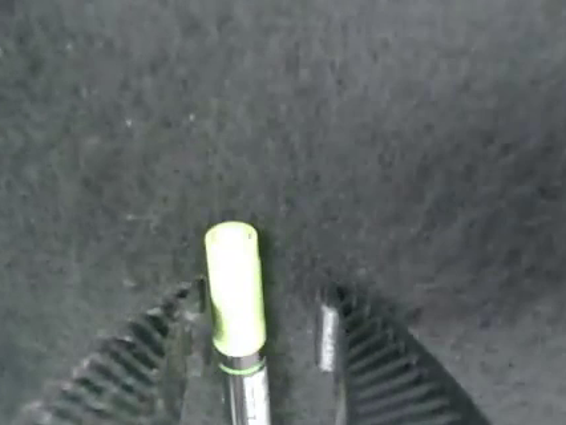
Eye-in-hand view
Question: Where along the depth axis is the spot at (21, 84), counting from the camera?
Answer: 10.3cm

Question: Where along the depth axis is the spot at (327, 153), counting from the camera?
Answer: 10.7cm

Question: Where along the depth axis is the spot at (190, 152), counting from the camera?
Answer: 10.8cm

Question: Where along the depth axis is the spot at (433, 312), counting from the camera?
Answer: 12.4cm

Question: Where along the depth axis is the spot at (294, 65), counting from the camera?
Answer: 10.0cm

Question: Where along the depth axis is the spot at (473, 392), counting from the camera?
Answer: 13.5cm

